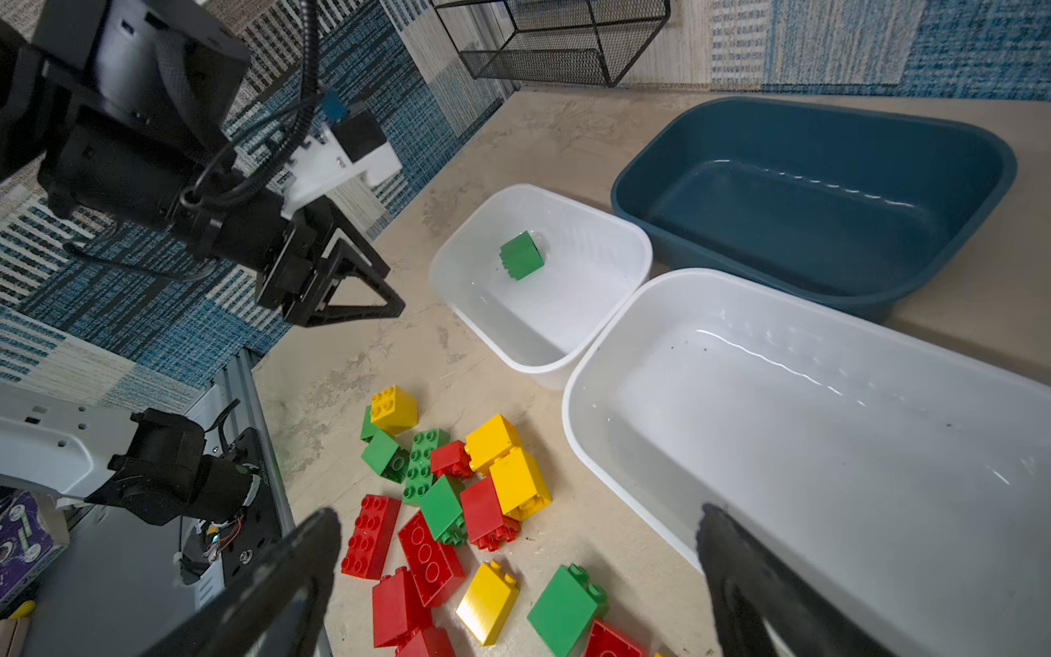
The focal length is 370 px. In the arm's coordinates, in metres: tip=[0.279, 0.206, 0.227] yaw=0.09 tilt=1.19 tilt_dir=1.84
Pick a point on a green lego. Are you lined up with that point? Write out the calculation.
Green lego: at (521, 255)
Where the gripper would land if it went straight down: (651, 599)
Offset right in the picture ~ -0.071 m
Offset up in the picture ~ 0.313 m
Picture right, in the arm's axes = (cos(yaw), sin(yaw)) = (cos(0.09), sin(0.09)) = (0.996, 0.090)
Picture up, in the arm's axes = (-sin(yaw), cos(yaw)) = (-0.090, 0.996)
Move = offset right * picture right + offset up * picture up = -0.071 * (0.996, 0.090) + 0.313 * (-0.090, 0.996) = (-0.099, 0.305) m
New position = tip + move = (0.279, 0.206) + (-0.099, 0.305) = (0.180, 0.511) m
Distance to move = sqrt((-0.099)**2 + 0.305**2) = 0.321 m
Lined up (within 0.02 m)? 0.321 >= 0.02, so no
